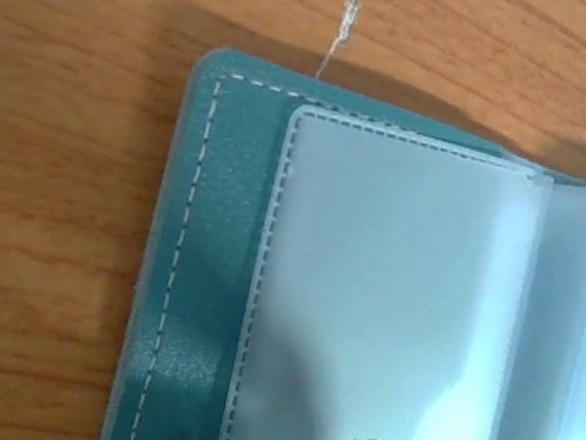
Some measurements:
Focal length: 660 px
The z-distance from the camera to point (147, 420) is 9 cm.
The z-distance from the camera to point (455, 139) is 11 cm.
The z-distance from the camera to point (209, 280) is 9 cm.
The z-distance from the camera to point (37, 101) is 8 cm.
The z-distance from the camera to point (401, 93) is 11 cm.
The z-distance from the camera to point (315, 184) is 10 cm.
